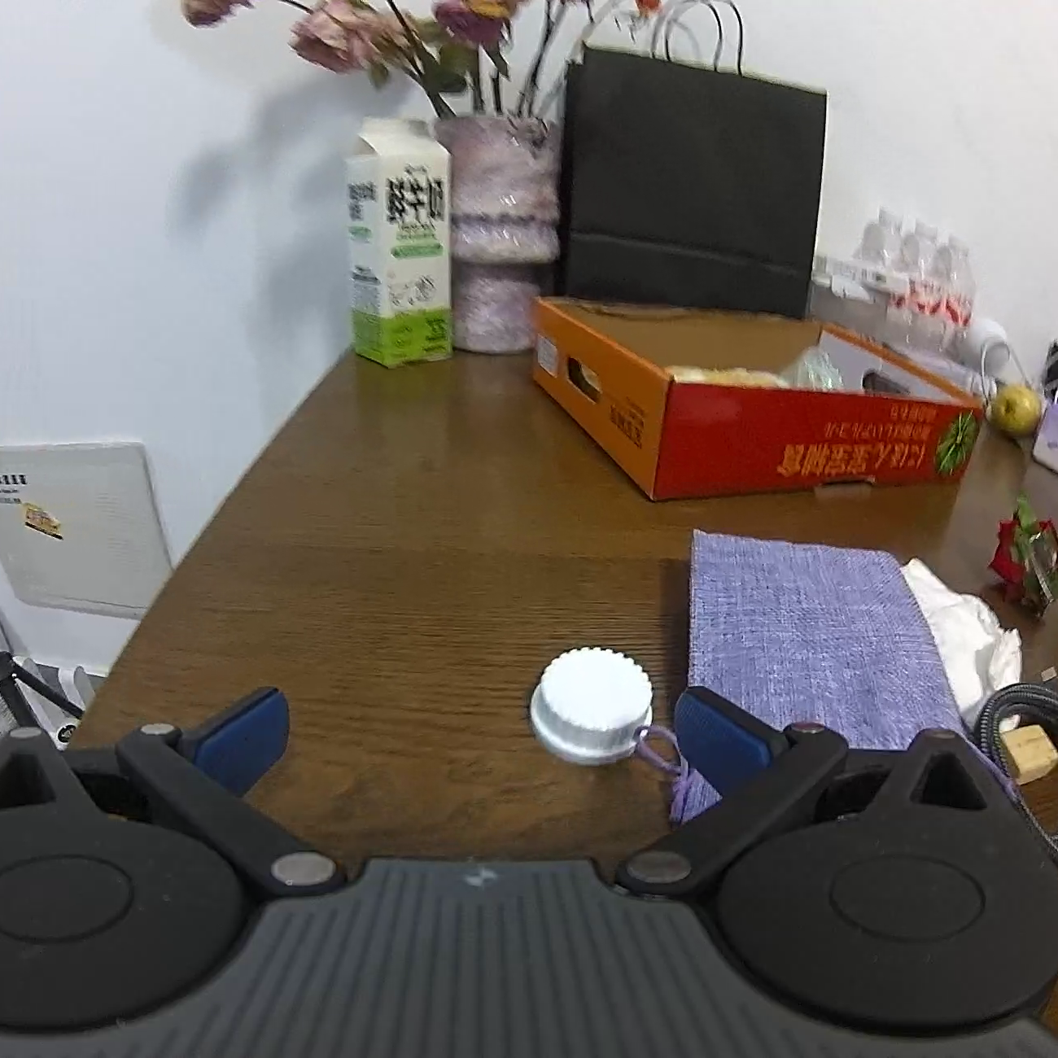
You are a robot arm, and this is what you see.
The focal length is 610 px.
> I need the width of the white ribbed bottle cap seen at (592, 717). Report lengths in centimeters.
3.7 centimeters or so.
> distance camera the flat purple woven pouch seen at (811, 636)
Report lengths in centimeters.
Roughly 19.2 centimeters from the viewpoint.
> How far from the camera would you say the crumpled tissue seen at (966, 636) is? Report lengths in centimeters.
Looks like 21.2 centimeters.
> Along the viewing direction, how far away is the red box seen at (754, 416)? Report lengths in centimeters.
Roughly 31.0 centimeters.
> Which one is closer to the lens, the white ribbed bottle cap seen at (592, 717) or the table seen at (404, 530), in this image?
The white ribbed bottle cap is nearer.
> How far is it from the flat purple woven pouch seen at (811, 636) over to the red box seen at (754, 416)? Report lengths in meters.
Around 0.161 meters.
